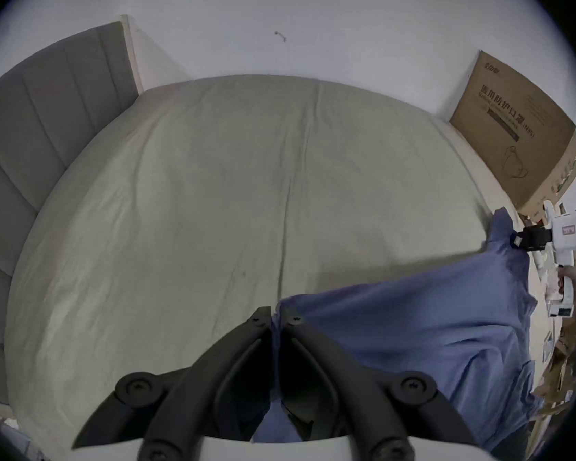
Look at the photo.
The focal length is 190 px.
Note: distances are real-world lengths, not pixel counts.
Can you measure the spot at 250,355 to the spot at 330,118? 0.471 m
In this photo, does the spot at 163,91 lie less than 1 m from the point the shot was taken from? (yes/no) yes
how about the spot at 115,308, is it farther than 0.08 m from the camera
(yes/no) yes
From the camera, how far is the spot at 212,63? 0.525 m
distance from camera to the spot at 250,355? 0.068 m
dist the spot at 163,91 to the spot at 402,304? 0.883 m
Which of the spot at 217,151 or the spot at 402,304 is the shorter distance from the camera? the spot at 402,304
dist the spot at 115,308 to the spot at 217,151? 0.273 m
